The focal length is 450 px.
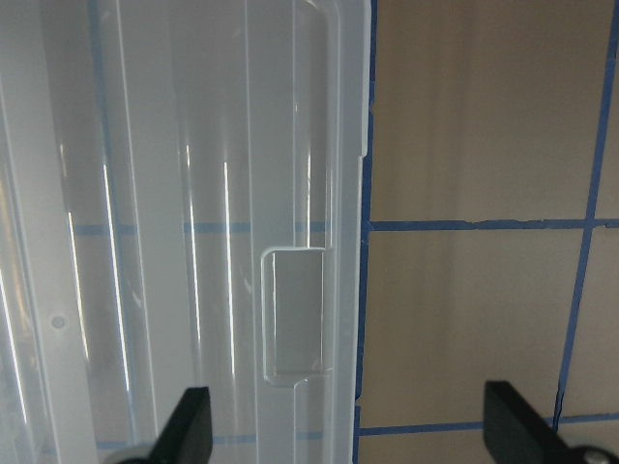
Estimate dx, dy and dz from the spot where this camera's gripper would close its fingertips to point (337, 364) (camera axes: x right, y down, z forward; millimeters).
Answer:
(12, 86, 320)

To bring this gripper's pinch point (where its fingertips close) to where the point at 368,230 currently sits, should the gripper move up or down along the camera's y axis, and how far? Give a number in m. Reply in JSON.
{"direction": "up", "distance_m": 0.058}

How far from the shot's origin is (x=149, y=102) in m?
0.397

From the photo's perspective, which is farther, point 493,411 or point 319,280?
point 319,280

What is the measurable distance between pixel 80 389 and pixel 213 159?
0.274 metres

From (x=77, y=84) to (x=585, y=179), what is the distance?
0.492 metres

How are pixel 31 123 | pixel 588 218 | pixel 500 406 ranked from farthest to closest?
pixel 588 218 > pixel 31 123 > pixel 500 406

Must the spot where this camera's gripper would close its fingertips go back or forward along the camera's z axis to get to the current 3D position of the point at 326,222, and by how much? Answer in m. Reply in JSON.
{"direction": "forward", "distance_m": 0.280}

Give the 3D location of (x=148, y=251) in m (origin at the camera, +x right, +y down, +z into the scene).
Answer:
(-0.160, 0.022, 0.430)

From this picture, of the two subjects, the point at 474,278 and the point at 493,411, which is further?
the point at 474,278

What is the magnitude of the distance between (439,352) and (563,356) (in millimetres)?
146

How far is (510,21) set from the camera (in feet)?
1.343

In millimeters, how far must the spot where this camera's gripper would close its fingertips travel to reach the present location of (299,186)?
289

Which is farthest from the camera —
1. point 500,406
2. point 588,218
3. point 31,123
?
point 588,218

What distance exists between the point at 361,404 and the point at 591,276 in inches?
11.28

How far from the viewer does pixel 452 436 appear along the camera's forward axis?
0.516m

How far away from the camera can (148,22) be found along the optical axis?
0.381m

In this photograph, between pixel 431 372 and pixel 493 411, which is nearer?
pixel 493 411

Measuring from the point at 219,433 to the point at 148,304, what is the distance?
166 millimetres

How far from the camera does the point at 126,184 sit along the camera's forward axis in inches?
16.23

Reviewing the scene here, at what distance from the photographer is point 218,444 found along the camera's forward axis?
489mm

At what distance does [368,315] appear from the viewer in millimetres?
469

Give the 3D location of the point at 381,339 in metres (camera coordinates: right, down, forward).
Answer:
(0.071, 0.118, 0.477)

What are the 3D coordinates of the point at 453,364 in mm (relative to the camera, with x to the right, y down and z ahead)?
(152, 150, 493)

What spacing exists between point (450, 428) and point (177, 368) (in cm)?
31.4

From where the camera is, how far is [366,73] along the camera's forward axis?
1.343ft

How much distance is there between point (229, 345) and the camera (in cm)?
46.2
